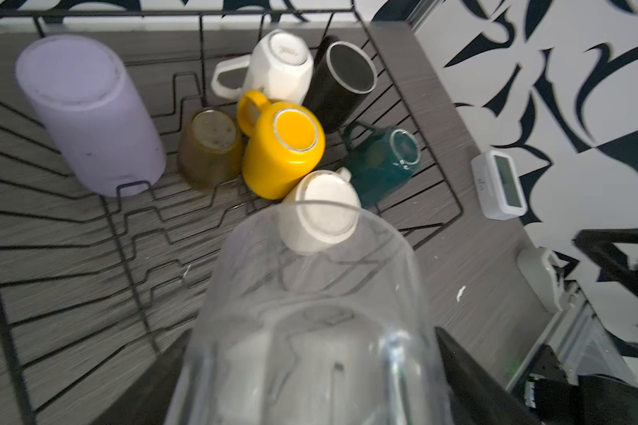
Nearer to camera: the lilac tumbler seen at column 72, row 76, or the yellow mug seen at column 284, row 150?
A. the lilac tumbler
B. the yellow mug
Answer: A.
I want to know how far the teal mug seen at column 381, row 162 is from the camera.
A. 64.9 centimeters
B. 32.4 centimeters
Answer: B.
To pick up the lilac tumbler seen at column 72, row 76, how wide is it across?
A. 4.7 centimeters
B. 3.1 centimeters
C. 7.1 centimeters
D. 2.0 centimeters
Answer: C.
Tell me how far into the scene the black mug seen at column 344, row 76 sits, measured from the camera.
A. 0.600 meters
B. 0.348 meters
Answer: B.
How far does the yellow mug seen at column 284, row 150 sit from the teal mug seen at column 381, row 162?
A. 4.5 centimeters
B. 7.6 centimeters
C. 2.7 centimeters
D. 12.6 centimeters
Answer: D.
